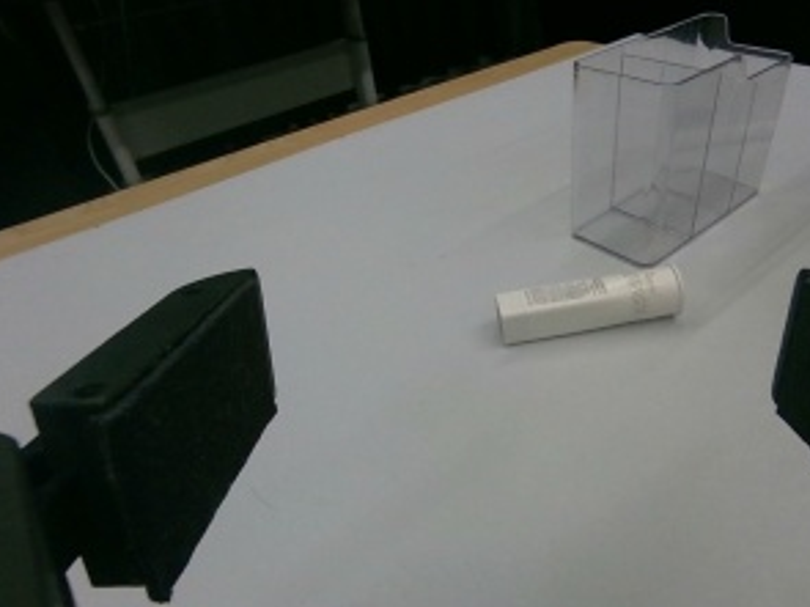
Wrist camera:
Starting from the organizer located at (679, 130), which way in the image do you go to reach the tube: up or down?
down
Compared with 0.05 m, is the tube narrower? Write 1 for yes and 0 for no.
1
